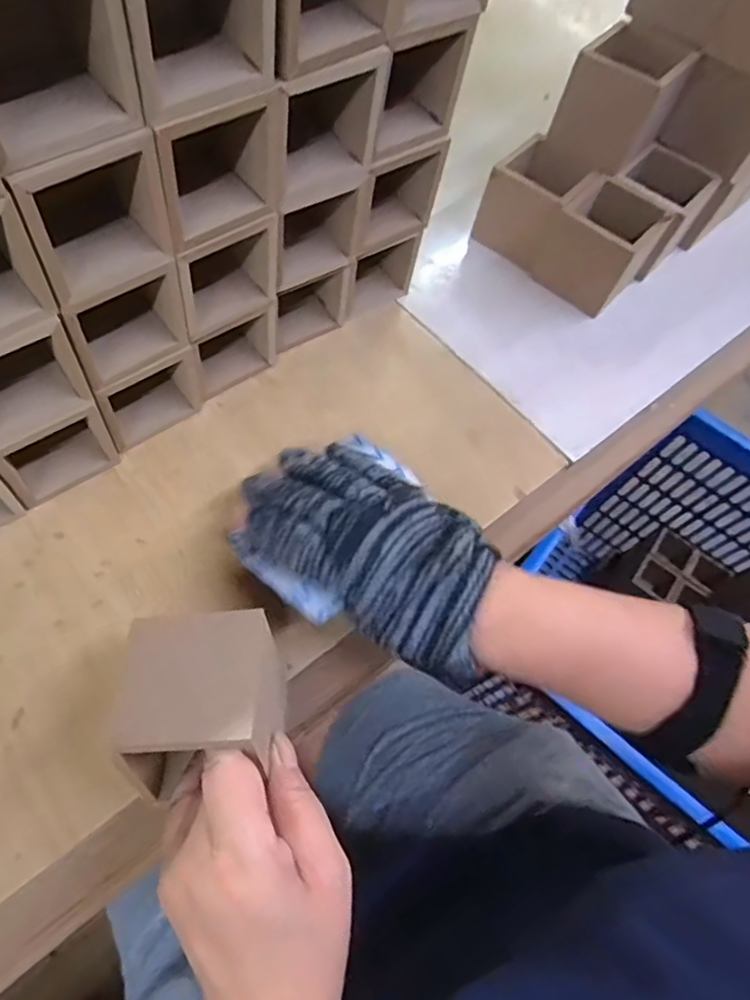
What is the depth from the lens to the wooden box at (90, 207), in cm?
26.2
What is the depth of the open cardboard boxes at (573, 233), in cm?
45.6
